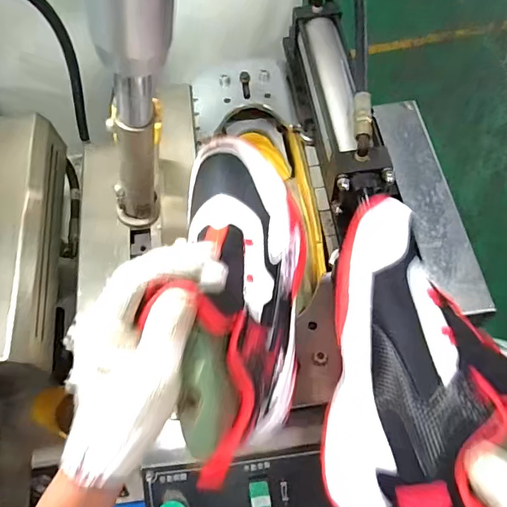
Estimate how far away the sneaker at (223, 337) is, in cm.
36.0
